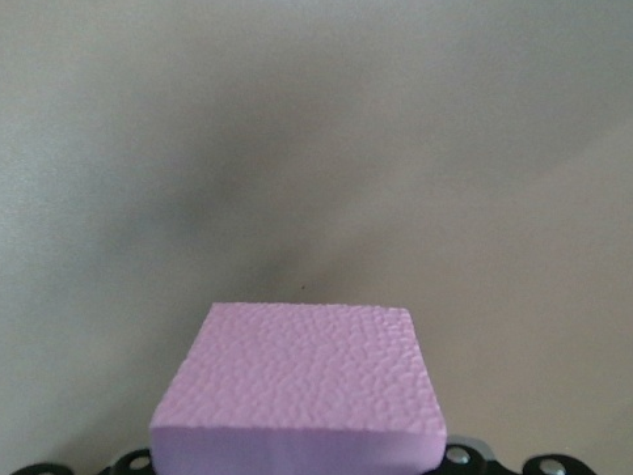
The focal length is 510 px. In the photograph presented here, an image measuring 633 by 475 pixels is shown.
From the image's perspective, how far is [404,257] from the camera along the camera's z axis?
0.985 feet

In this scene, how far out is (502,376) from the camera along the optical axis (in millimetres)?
342

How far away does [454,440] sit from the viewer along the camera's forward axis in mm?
366

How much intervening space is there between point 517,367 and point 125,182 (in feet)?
0.90

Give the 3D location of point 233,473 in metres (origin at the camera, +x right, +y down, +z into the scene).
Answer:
(-0.017, 0.048, 0.105)

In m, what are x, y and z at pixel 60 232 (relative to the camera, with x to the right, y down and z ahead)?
(-0.142, -0.003, 0.289)

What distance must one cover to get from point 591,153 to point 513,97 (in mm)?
59

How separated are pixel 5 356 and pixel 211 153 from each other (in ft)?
0.62

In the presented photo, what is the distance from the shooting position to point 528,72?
254 mm

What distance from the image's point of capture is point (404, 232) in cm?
29.3

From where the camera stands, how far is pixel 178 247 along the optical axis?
0.29 metres

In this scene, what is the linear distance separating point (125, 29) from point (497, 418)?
33.9cm

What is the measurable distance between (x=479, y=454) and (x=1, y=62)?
268 millimetres

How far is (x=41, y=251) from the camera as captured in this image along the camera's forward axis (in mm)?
294

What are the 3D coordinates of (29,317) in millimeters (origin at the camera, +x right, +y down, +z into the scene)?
(-172, 48, 314)

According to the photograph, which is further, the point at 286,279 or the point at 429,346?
the point at 429,346

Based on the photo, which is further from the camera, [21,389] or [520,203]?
[21,389]

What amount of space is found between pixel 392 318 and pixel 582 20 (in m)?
0.20

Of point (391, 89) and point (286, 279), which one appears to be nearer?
point (391, 89)

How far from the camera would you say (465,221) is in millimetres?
290

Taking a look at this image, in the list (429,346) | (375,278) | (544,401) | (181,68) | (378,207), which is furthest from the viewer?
(544,401)

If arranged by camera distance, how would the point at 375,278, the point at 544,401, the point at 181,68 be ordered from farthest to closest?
the point at 544,401
the point at 375,278
the point at 181,68

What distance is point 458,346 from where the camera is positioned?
1.082 feet
